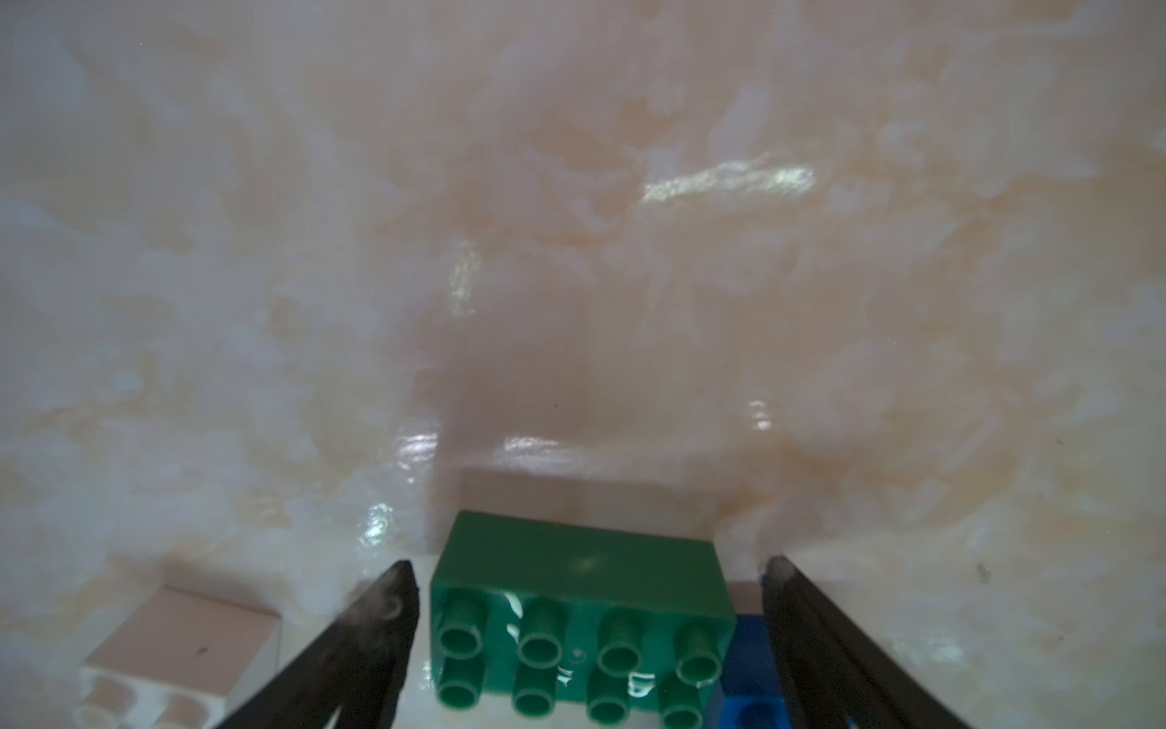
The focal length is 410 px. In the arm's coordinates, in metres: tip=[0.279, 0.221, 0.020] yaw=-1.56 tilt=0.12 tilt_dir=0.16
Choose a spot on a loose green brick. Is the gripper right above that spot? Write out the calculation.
Loose green brick: pixel (581, 612)
Going straight down, the gripper lands at: (583, 591)
Error right in the image ≈ 0.000 m
Error up in the image ≈ 0.007 m, after correcting for the viewing angle (in raw pixels, the point is below the landing spot)
Image right, in the arm's axes = (cos(yaw), sin(yaw)) = (cos(-1.56), sin(-1.56)) = (0.011, -1.000)
Image up, in the arm's axes = (-sin(yaw), cos(yaw)) = (1.000, 0.011)
Move = error right × image right + error up × image up = 0.000 × (0.011, -1.000) + 0.007 × (1.000, 0.011) = (0.007, 0.000) m
New position = tip + move = (0.279, 0.221) + (0.007, 0.000) = (0.286, 0.221) m
Length of the move = √(0.007² + 0.000²) = 0.007 m
Lined up (within 0.02 m)? 0.007 < 0.02, so yes
